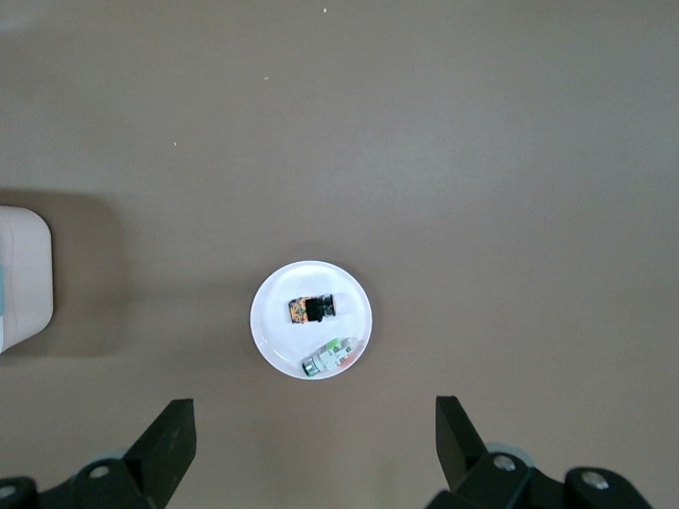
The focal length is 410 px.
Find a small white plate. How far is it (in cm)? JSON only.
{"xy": [283, 341], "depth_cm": 63.8}
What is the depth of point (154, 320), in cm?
63.9
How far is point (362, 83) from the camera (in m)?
0.602
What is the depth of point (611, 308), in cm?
63.7
